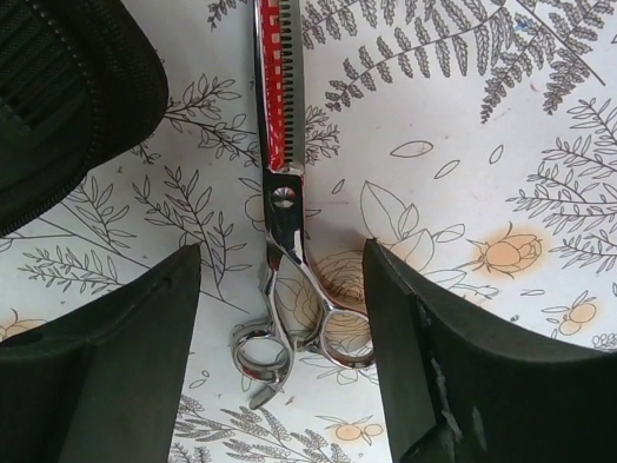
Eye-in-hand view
> The scissors closer than 3.4 cm to the fingertips?
nope
